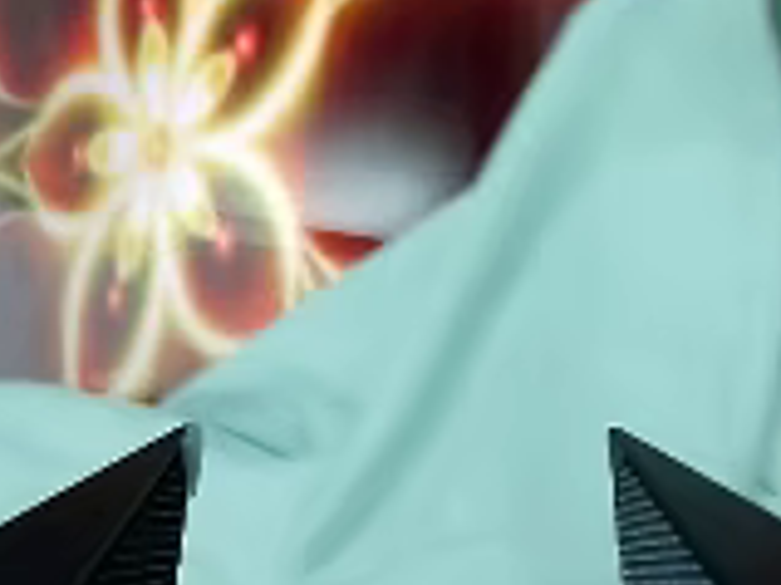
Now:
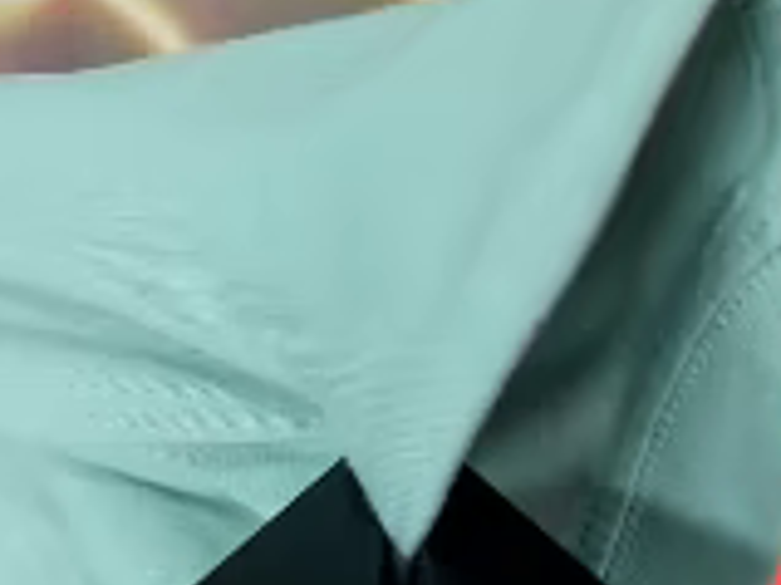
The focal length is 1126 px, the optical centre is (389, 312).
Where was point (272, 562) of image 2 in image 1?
on the gripper
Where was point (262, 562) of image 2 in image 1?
on the gripper
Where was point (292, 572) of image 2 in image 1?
on the gripper
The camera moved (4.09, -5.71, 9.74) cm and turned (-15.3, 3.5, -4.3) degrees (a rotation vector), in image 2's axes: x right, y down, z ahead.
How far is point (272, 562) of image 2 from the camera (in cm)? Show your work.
Same point in image 1: it moves with the camera, so can't triangulate
Estimated depth ≈ 14.5 cm
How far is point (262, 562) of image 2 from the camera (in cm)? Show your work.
Same point in image 1: it moves with the camera, so can't triangulate
Estimated depth ≈ 14.5 cm
